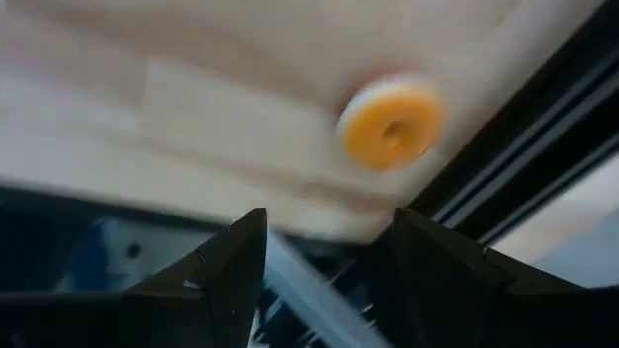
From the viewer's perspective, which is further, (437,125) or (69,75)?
(437,125)

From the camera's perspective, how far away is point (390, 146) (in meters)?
0.175

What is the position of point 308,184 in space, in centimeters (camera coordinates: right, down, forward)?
(-0.1, 0.7, 20.9)

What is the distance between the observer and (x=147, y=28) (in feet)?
0.416

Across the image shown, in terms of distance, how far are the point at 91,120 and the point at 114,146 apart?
0.018 m

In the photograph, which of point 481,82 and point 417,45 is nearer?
point 417,45

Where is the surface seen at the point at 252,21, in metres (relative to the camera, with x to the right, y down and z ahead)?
(-0.023, -0.063, 0.130)

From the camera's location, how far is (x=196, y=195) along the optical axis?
203 millimetres

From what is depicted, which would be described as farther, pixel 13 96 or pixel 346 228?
pixel 346 228

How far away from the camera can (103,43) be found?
0.129 meters

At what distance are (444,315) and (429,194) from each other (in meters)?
0.160

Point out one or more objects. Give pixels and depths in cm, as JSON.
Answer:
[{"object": "small orange donut", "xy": [389, 121], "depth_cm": 16.2}]

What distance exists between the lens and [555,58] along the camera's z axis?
0.527 ft

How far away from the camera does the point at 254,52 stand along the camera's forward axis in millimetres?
140

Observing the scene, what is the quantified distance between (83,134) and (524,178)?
0.259m

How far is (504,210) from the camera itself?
9.03 inches

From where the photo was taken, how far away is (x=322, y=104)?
0.165m

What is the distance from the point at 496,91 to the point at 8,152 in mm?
258
